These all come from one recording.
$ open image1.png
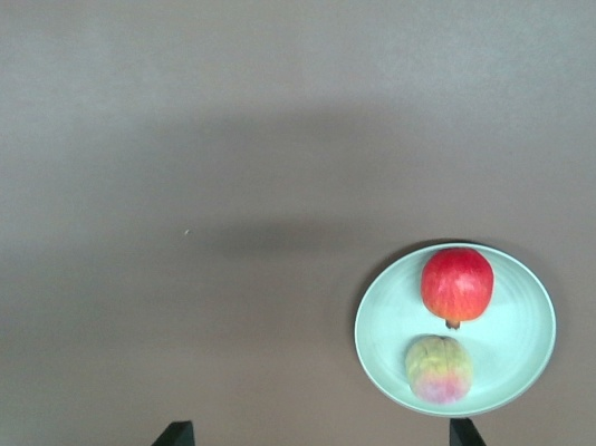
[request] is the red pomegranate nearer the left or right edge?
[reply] right
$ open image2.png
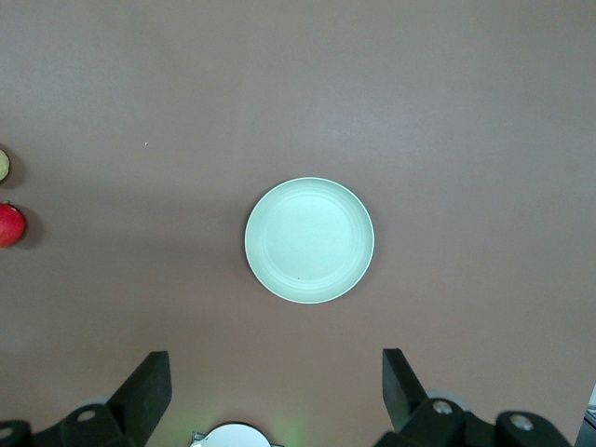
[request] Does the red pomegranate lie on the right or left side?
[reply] left
